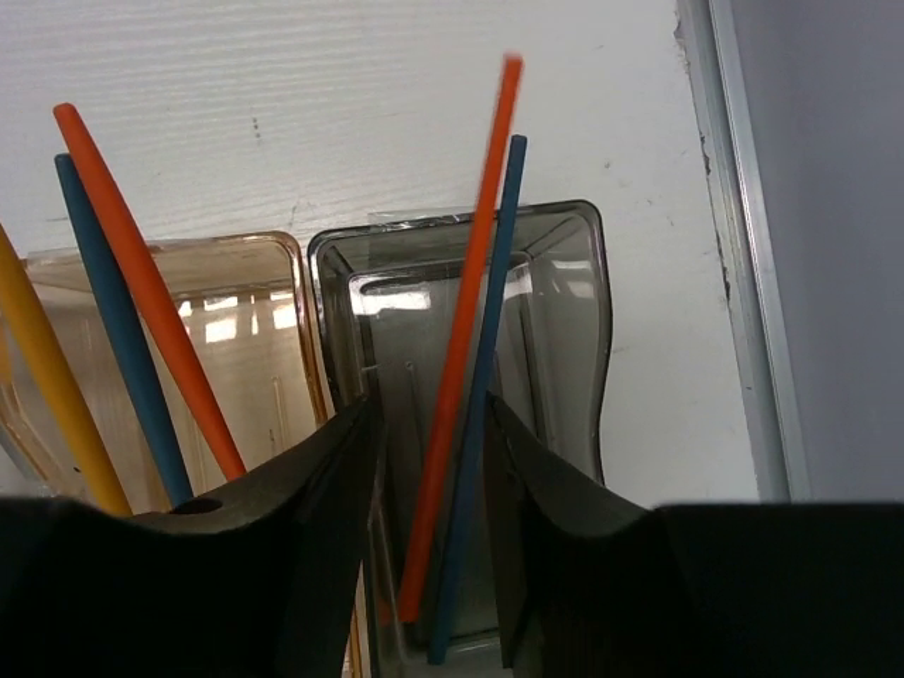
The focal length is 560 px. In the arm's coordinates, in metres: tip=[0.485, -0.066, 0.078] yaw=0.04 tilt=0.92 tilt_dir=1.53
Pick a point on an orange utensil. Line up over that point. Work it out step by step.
Orange utensil: pixel (120, 229)
Going straight down, the gripper lands at: (420, 395)
Error right in the picture ≈ -0.073 m
Error up in the picture ≈ 0.044 m
Picture right, in the arm's axes = (cos(yaw), sin(yaw)) = (cos(0.04), sin(0.04)) = (0.999, 0.040)
Picture up, in the arm's axes = (-sin(yaw), cos(yaw)) = (-0.040, 0.999)
Move = error right × picture right + error up × picture up = -0.073 × (0.999, 0.040) + 0.044 × (-0.040, 0.999) = (-0.075, 0.041) m
Goal = tip + move = (0.485, -0.066) + (-0.075, 0.041) = (0.410, -0.025) m
Length of the move = √((-0.075)² + 0.041²) = 0.085 m
Lined up before moving (within 0.02 m)? 0.085 ≥ 0.02, so no
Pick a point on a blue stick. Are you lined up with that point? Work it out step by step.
Blue stick: pixel (105, 276)
Going straight down, the gripper lands at: (420, 395)
Error right in the picture ≈ -0.080 m
Error up in the picture ≈ 0.033 m
Picture right, in the arm's axes = (cos(yaw), sin(yaw)) = (cos(0.04), sin(0.04)) = (0.999, 0.040)
Picture up, in the arm's axes = (-sin(yaw), cos(yaw)) = (-0.040, 0.999)
Move = error right × picture right + error up × picture up = -0.080 × (0.999, 0.040) + 0.033 × (-0.040, 0.999) = (-0.081, 0.030) m
Goal = tip + move = (0.485, -0.066) + (-0.081, 0.030) = (0.404, -0.036) m
Length of the move = √((-0.081)² + 0.030²) = 0.086 m
Lined up (within 0.02 m)? 0.086 ≥ 0.02, so no
